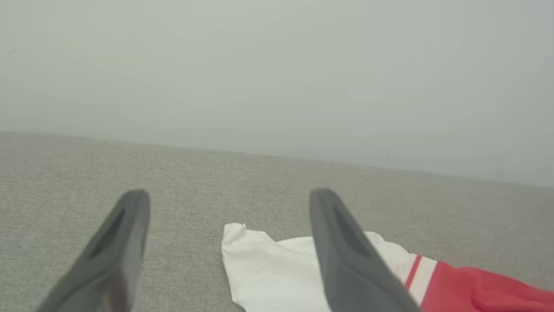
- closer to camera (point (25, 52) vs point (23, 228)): Point (23, 228).
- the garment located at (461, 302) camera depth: 10.7 inches.
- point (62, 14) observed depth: 20.9 inches.
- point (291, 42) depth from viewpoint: 22.7 inches.
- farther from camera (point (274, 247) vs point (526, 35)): Point (526, 35).
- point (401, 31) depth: 22.9 inches.
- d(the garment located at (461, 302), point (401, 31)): 16.3 inches.
